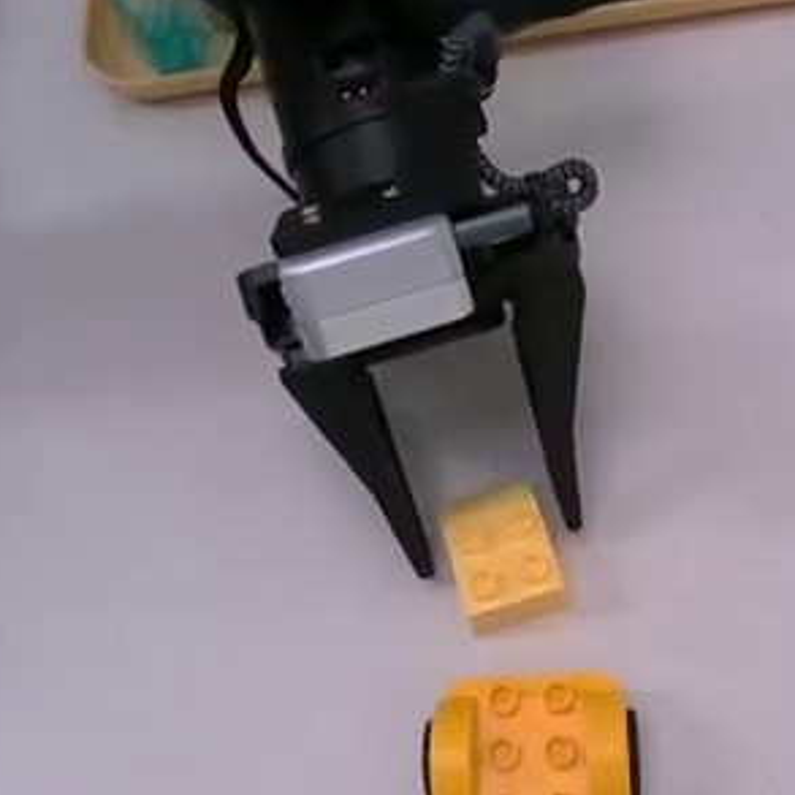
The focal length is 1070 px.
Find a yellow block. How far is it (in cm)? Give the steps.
Location: (500, 538)
Endpoints: (482, 497), (522, 618)
Apparent span = sqrt((522 - 482)^2 + (618 - 497)^2) = 127 px
Real span: about 4.1 cm
Distance = focal length * real span / apparent span = 1070 * 4.1 / 127 = 34.5 cm
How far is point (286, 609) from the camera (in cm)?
35.1
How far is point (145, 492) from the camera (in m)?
0.374
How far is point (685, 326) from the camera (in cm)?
37.9
